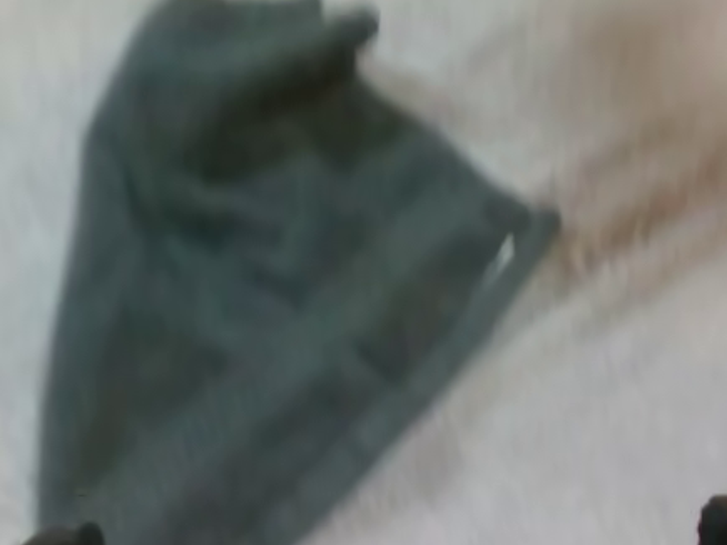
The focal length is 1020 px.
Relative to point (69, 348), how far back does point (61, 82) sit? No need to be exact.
approx. 0.08 m

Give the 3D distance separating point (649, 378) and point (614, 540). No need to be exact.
approx. 0.08 m

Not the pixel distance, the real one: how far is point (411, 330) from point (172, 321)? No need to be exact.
approx. 0.10 m

